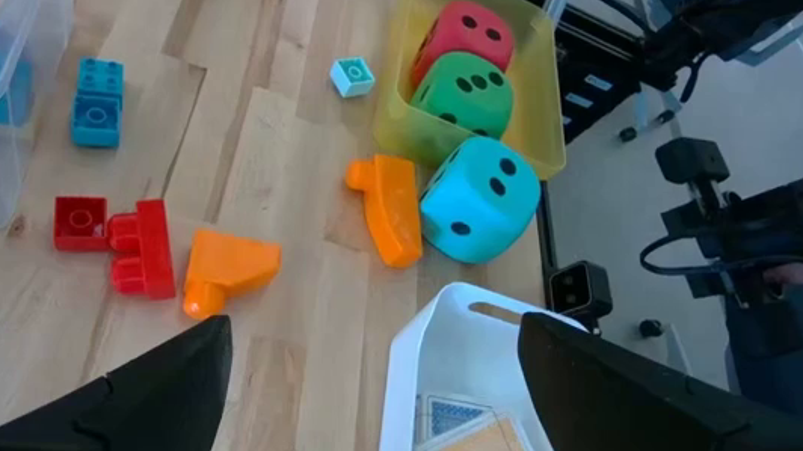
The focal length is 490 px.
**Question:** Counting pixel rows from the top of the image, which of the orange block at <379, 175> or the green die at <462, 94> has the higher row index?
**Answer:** the orange block

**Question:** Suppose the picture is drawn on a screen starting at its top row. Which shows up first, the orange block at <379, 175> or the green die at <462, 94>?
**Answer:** the green die

